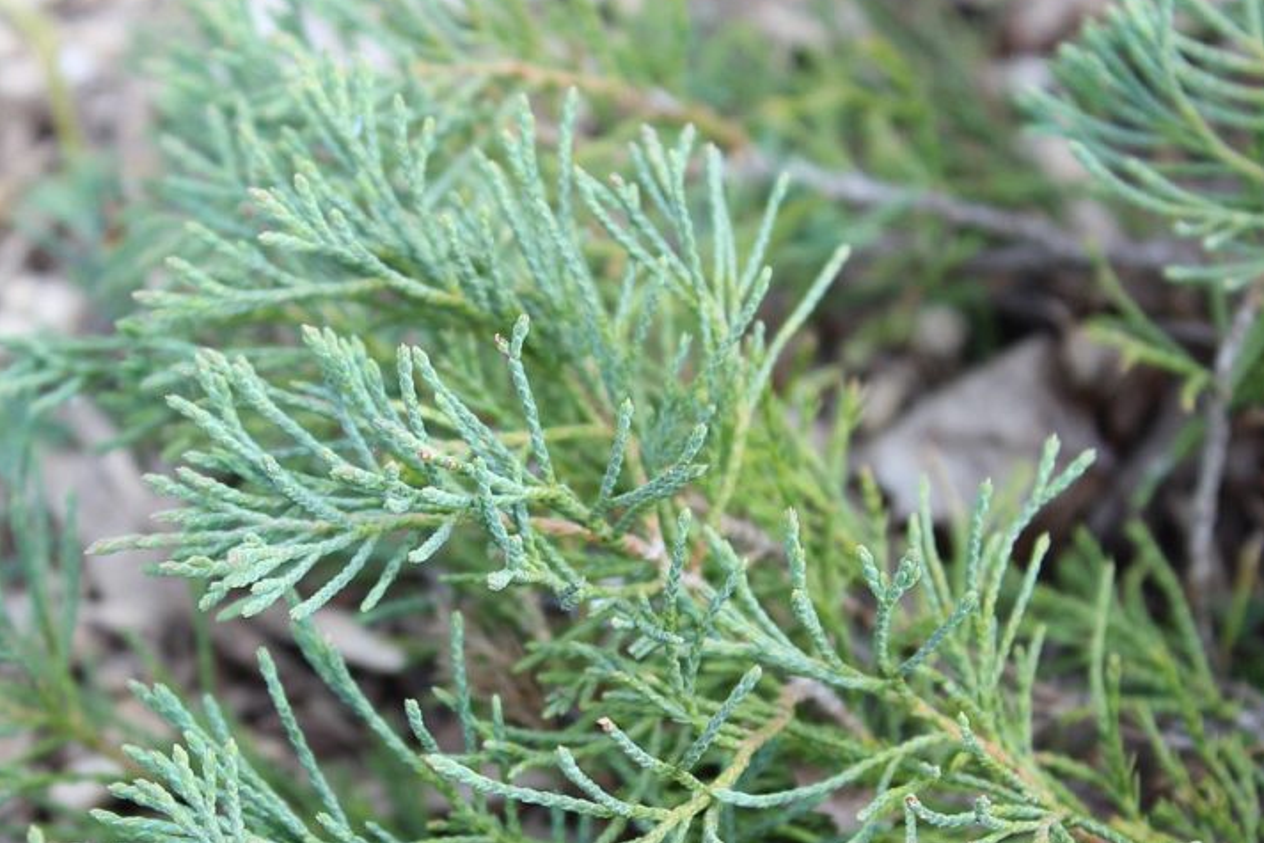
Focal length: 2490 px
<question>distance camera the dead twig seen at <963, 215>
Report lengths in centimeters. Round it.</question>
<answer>47 centimeters</answer>
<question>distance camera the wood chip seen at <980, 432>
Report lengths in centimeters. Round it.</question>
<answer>49 centimeters</answer>
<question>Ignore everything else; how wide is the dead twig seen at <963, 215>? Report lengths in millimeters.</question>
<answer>4 millimeters</answer>
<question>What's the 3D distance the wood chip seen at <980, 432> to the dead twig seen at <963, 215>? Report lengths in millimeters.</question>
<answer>47 millimeters</answer>
